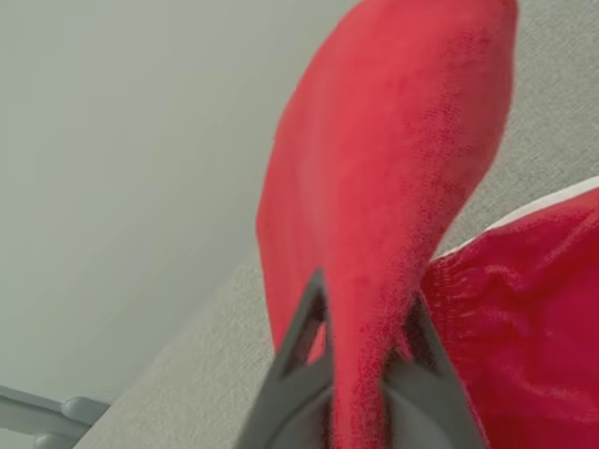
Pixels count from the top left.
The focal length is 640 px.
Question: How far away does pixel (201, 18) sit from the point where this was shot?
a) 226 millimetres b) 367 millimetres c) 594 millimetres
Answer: c) 594 millimetres

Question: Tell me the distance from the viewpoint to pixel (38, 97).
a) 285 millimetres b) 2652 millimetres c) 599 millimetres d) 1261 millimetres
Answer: c) 599 millimetres

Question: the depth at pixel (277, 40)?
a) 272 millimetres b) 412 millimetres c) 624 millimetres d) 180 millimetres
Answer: c) 624 millimetres

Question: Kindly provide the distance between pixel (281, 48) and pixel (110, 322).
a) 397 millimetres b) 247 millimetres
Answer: a) 397 millimetres

